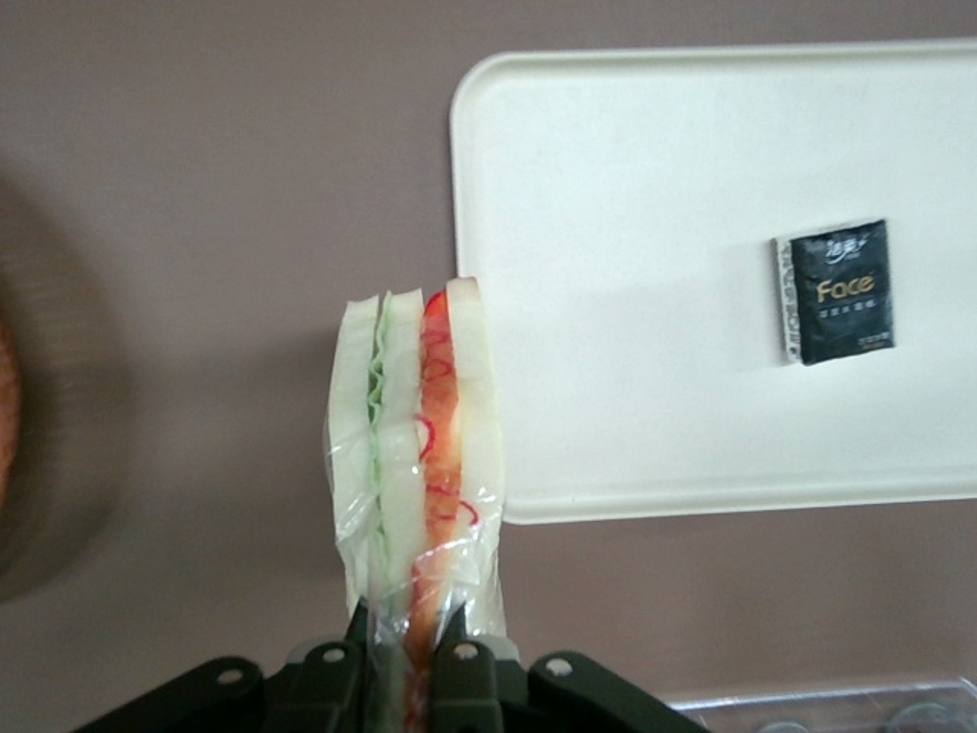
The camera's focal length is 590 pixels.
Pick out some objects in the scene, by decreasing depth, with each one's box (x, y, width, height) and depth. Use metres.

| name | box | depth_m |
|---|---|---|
| white tray | [452, 41, 525, 481] | 0.338 |
| brown round object | [0, 322, 21, 183] | 0.327 |
| black face wipe packet | [774, 220, 121, 145] | 0.316 |

